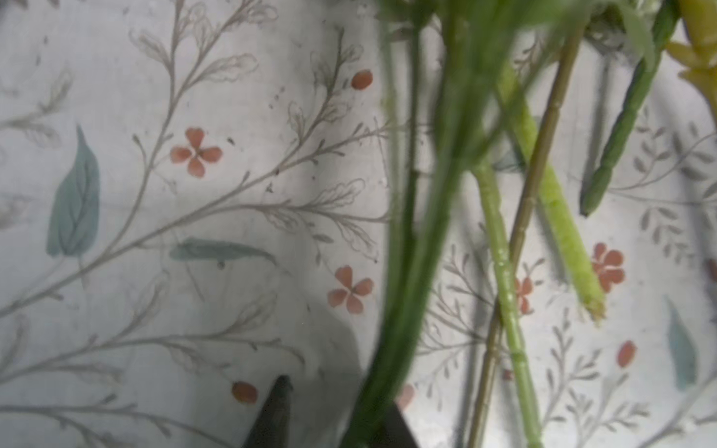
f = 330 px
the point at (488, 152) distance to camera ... 5 inches.
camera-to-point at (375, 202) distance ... 4 inches.
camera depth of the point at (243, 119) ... 4 inches.
